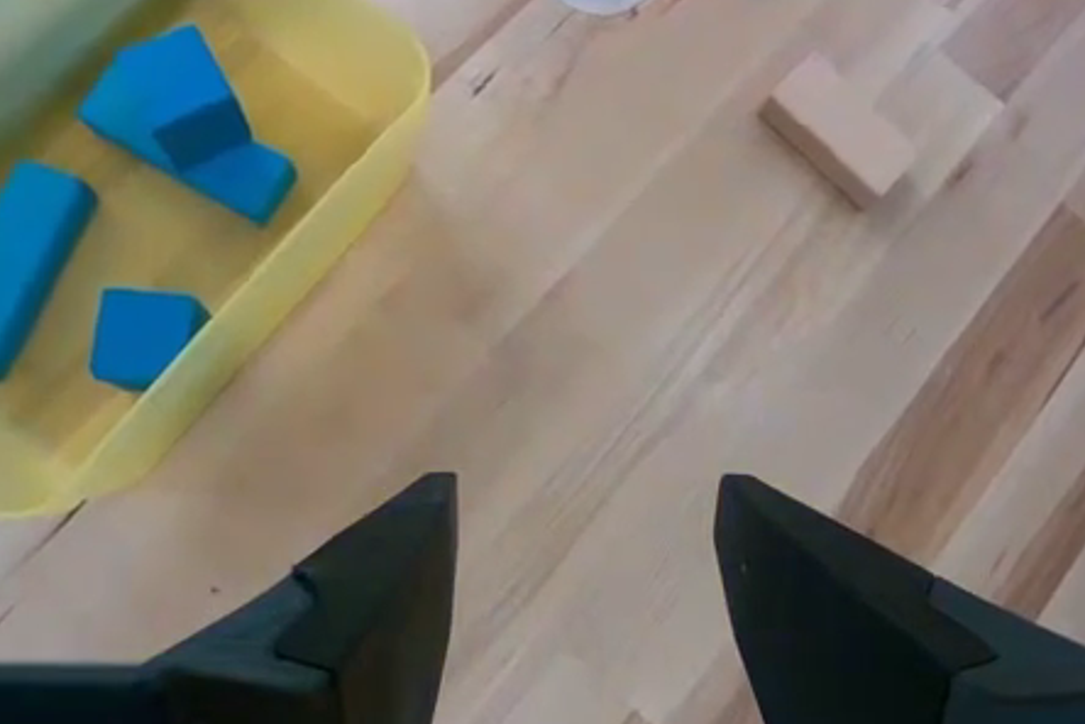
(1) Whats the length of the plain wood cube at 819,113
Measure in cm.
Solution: 5.9 cm.
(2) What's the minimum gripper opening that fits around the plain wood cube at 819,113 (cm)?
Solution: 3.3 cm.
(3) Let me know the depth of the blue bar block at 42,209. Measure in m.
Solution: 0.269 m.
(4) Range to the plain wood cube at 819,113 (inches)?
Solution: 12.5 in.
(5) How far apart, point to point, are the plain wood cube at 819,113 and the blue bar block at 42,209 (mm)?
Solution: 291 mm.
